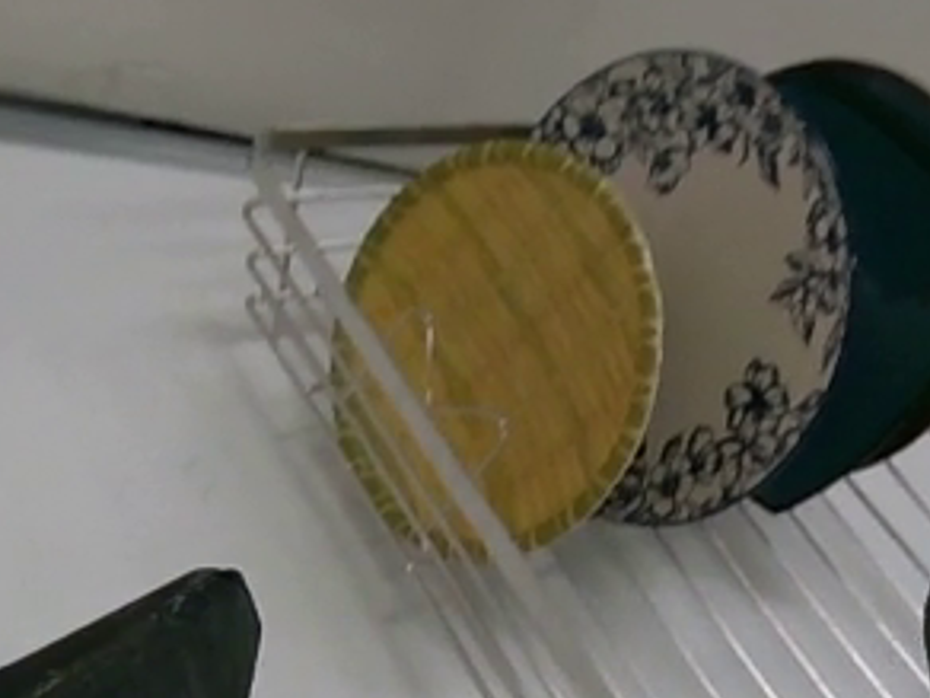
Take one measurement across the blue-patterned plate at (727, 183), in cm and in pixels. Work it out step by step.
Physical size ≈ 19.9 cm
Opposite edges: (668, 52), (746, 495)
Size in pixels = √((746 − 668)² + (495 − 52)²) = 450 px
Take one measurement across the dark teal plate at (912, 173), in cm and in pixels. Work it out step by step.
Physical size ≈ 18.6 cm
Opposite edges: (874, 458), (891, 73)
Size in pixels = √((891 − 874)² + (458 − 73)²) = 385 px
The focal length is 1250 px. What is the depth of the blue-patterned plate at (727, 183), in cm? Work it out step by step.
Distance = focal length × physical size / size in pixels = 1250 × 19.9 / 450 = 55.3 cm
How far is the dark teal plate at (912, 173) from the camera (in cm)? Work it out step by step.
Distance = focal length × physical size / size in pixels = 1250 × 18.6 / 385 = 60.4 cm
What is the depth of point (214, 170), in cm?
69.0
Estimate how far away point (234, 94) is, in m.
0.705
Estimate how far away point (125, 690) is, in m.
0.113
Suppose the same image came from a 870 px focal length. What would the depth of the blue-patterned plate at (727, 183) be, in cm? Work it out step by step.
Distance = focal length × physical size / size in pixels = 870 × 19.9 / 450 = 38.5 cm
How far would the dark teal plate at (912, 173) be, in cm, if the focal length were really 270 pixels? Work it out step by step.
Distance = focal length × physical size / size in pixels = 270 × 18.6 / 385 = 13.0 cm
